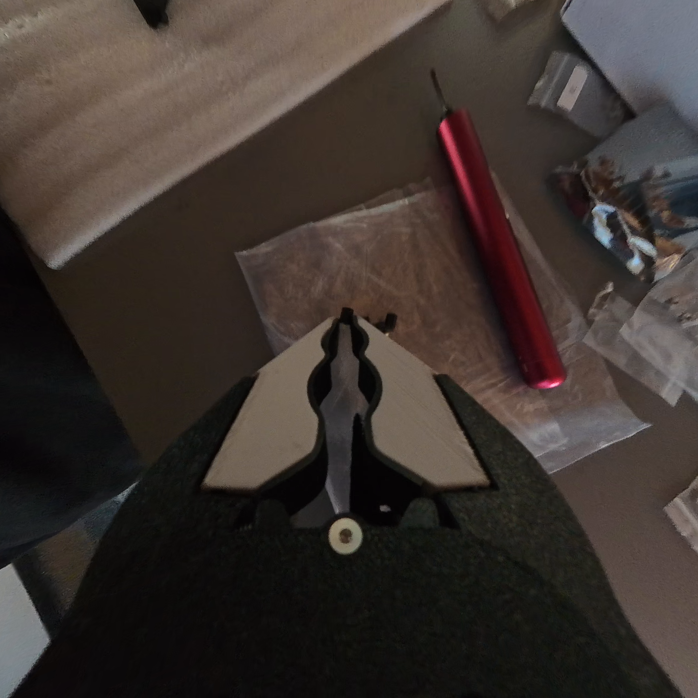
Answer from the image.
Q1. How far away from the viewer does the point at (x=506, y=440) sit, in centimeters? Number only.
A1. 7.3

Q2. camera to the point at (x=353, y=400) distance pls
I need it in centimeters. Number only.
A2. 16.4

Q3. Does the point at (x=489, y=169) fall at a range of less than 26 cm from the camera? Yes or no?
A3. Yes.

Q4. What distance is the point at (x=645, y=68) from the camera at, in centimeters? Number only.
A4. 17.5

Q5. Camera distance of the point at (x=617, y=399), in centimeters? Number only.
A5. 16.7

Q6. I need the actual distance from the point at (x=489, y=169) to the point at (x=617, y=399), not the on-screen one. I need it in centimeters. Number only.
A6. 15.1

